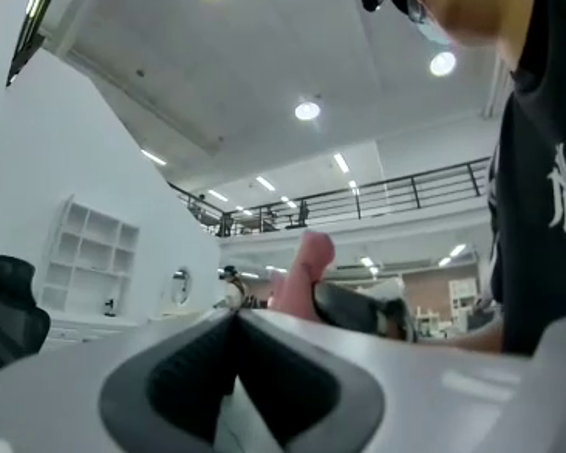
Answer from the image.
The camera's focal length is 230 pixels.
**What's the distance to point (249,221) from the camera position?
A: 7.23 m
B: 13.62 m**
A: 7.23 m

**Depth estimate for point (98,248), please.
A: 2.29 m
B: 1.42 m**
A: 2.29 m

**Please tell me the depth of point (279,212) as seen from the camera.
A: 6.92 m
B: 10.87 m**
A: 6.92 m

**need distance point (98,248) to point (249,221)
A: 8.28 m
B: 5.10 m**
B: 5.10 m

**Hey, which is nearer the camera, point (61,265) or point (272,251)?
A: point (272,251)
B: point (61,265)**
B: point (61,265)

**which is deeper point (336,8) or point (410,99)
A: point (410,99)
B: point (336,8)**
A: point (410,99)

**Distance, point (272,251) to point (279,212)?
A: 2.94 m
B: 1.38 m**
B: 1.38 m

